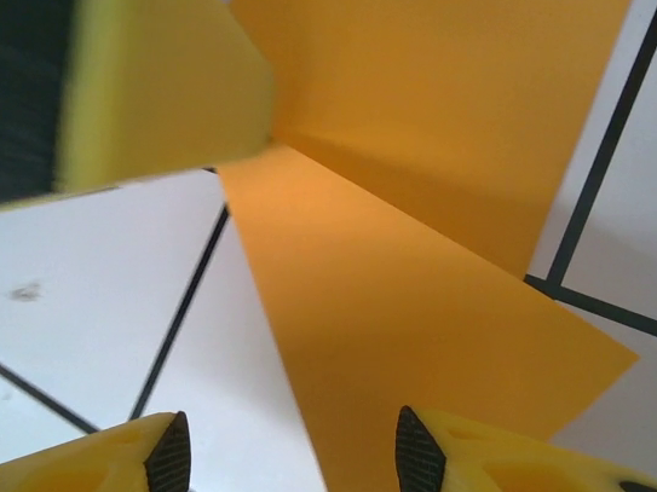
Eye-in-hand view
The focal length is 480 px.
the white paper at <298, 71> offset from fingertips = Not in the image.
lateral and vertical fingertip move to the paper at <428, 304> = 0.04 m to the right, 0.00 m up.
